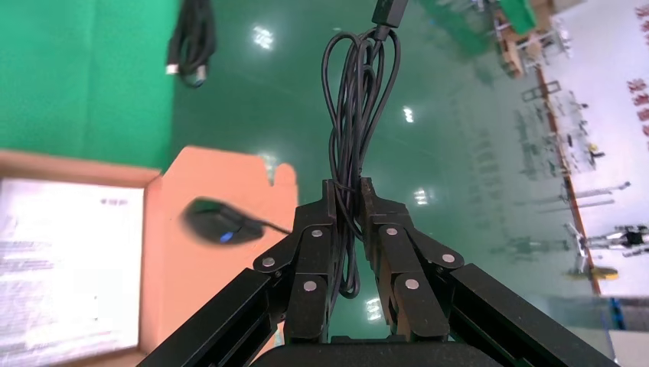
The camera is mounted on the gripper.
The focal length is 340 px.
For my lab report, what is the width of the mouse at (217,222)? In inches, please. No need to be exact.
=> 2 in
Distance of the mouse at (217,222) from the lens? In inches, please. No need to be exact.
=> 19 in
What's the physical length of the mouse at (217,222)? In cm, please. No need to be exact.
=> 11 cm
